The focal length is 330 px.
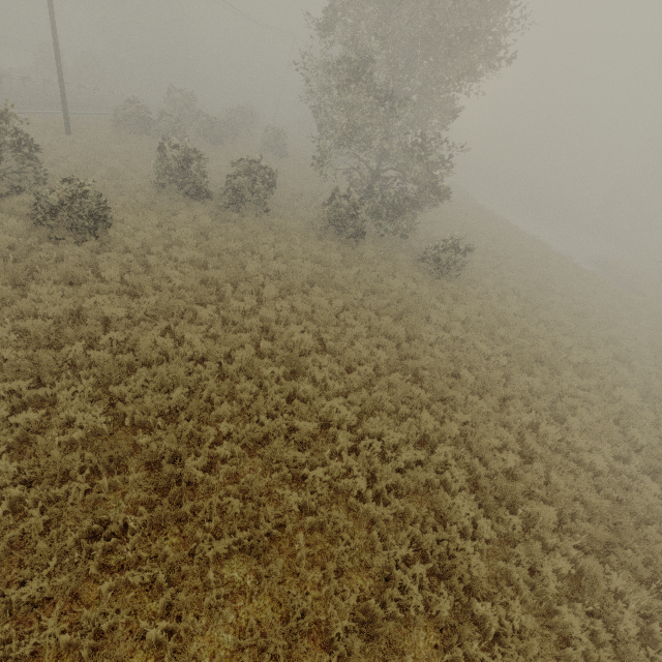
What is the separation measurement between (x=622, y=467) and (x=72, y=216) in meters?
18.6

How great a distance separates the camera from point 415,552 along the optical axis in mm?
6367

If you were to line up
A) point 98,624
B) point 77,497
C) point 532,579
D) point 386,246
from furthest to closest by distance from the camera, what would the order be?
point 386,246
point 532,579
point 77,497
point 98,624

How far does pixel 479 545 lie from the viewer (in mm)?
6559

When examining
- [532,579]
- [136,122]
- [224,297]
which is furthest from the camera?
[136,122]

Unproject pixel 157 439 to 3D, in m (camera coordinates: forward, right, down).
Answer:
(6.66, -3.49, 2.18)

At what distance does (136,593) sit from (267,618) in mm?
1982

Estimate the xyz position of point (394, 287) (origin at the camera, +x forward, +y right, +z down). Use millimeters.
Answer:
(15211, 2923, -2020)

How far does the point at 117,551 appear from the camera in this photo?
5.22 metres

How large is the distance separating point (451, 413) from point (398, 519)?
3.78m

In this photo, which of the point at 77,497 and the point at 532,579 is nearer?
the point at 77,497

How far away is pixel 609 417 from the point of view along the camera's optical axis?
36.4ft

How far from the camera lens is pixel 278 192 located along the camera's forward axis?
77.2 feet

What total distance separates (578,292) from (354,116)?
18.5 m

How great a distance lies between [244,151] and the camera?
99.1 feet

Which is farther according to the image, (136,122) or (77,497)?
(136,122)

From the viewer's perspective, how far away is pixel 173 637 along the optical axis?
4.39 metres

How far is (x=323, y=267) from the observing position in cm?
1417

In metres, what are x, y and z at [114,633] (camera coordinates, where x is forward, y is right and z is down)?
(4.10, -2.69, 3.75)

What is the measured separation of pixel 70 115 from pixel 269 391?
3154cm
